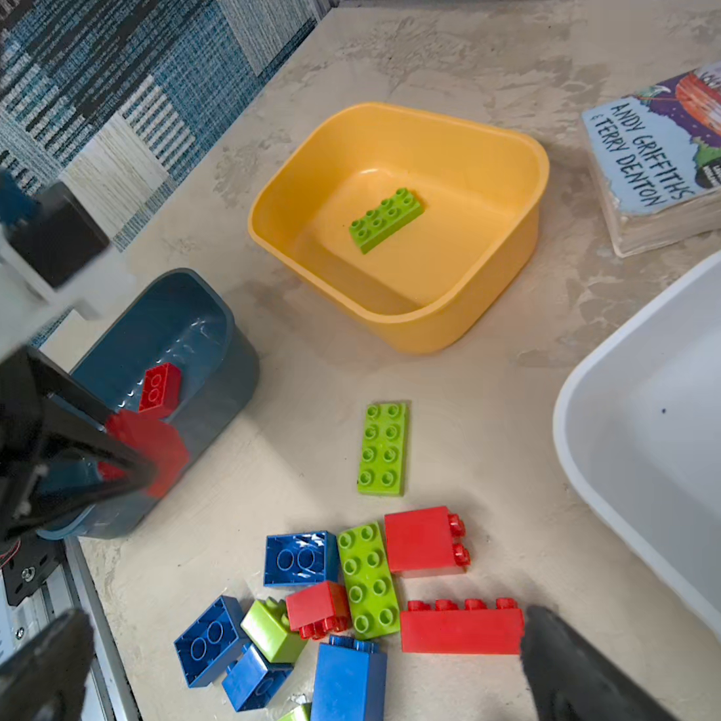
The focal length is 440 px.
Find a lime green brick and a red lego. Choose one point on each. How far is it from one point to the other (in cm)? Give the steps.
Lime green brick: pixel (361, 545), depth: about 29.8 cm
Red lego: pixel (426, 553), depth: about 26.5 cm
Difference in the image plane: about 3.6 cm
Depth difference = 29.8 - 26.5 = 3.3 cm
Total distance = sqrt(difference in the image plane^2 + depth difference^2) = sqrt(3.6^2 + 3.3^2) = 4.9 cm
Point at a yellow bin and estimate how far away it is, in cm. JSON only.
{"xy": [422, 285], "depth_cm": 38.3}
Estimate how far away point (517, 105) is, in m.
0.423
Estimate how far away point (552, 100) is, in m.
0.404
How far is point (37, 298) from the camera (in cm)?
18.5
